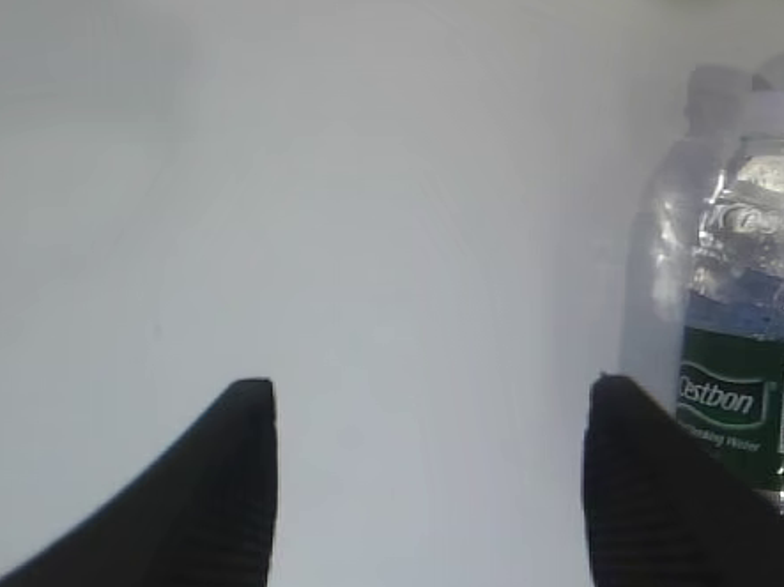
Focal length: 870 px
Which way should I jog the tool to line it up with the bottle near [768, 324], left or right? For the bottle near [768, 324], it's right.
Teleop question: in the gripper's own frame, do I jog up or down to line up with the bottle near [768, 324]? The gripper should go down.
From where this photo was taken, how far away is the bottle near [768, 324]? Approximately 0.317 m.
